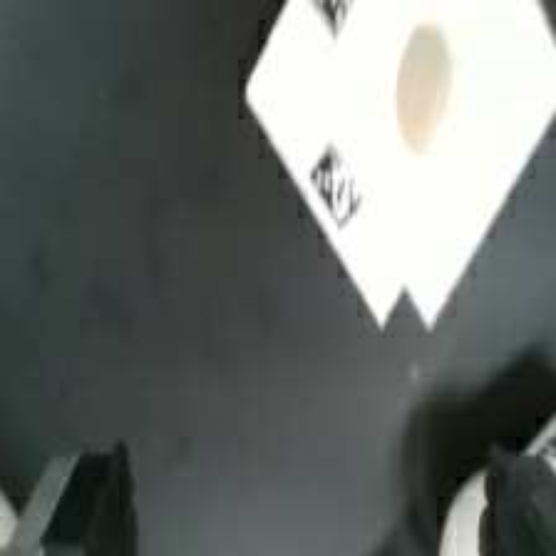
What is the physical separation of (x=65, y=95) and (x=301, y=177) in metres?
0.107

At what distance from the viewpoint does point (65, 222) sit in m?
0.183

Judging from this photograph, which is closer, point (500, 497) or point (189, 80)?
point (500, 497)

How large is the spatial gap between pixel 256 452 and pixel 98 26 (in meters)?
0.136

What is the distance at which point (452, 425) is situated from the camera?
205mm

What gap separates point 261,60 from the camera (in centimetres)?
17.3

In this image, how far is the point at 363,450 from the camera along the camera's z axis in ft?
0.678

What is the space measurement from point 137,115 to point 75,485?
0.125 meters

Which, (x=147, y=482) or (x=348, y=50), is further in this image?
(x=147, y=482)

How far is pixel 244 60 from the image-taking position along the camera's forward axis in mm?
174

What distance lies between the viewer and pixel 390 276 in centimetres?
19.1

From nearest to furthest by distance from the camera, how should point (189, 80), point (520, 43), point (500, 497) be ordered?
point (500, 497) → point (520, 43) → point (189, 80)

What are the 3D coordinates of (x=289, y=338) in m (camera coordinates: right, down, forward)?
(0.004, 0.018, 0.196)

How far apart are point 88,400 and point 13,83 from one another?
0.294 ft

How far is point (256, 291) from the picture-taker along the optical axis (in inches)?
7.53

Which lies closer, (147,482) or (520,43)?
(520,43)

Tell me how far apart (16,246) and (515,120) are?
0.678 ft

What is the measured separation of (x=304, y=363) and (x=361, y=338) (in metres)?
0.029

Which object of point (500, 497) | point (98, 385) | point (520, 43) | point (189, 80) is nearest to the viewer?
point (500, 497)

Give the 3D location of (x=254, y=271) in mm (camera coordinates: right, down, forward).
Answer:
(-13, 0, 190)

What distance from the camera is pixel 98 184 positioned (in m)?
0.181

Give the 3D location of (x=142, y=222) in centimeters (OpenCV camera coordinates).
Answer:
(-6.5, -1.4, 18.4)

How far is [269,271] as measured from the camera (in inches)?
7.47
